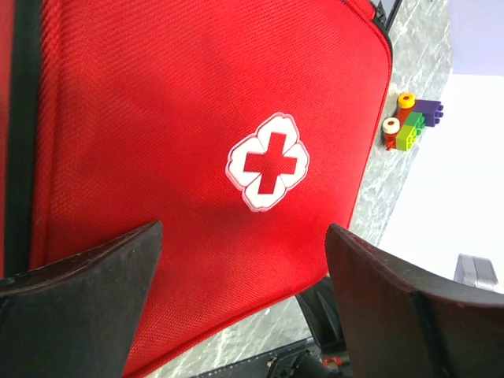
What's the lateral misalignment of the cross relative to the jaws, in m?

right: 0.017 m

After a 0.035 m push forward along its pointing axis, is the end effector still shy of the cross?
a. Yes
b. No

a. Yes

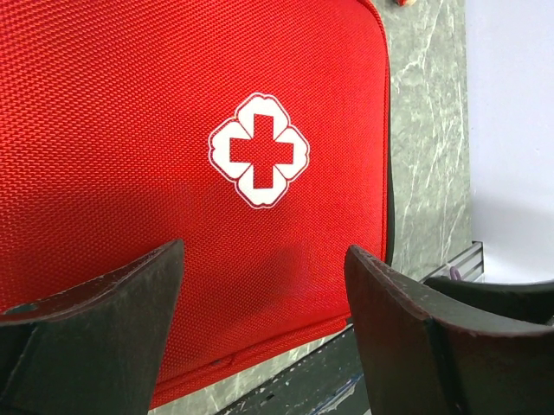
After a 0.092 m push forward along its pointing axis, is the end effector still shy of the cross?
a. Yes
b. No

b. No

